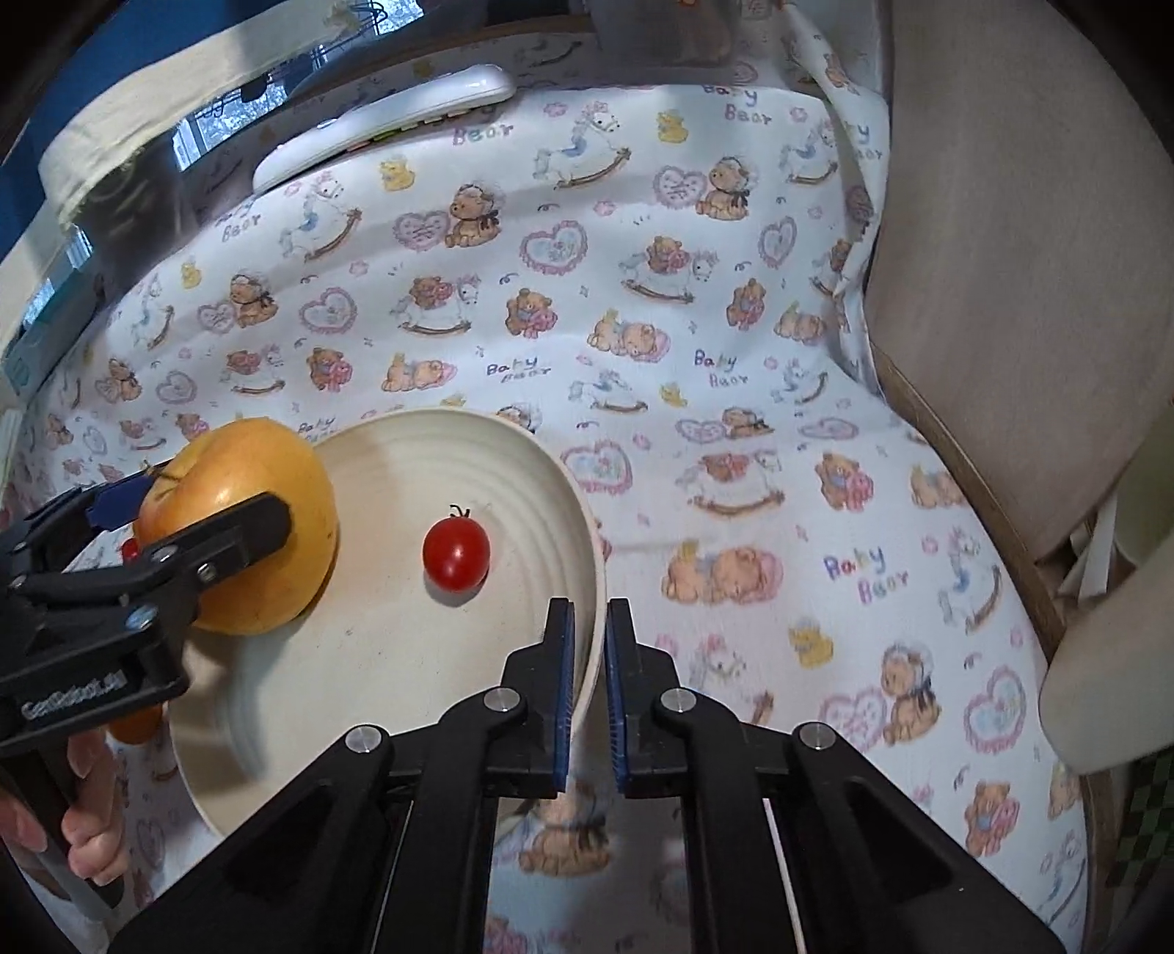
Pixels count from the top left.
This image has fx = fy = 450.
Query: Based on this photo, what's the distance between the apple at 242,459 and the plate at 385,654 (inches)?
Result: 3.4
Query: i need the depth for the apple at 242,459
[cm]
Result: 11.9
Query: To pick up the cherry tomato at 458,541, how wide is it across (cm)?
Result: 2.5
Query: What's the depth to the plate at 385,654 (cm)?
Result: 14.3
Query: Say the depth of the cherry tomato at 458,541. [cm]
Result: 14.7
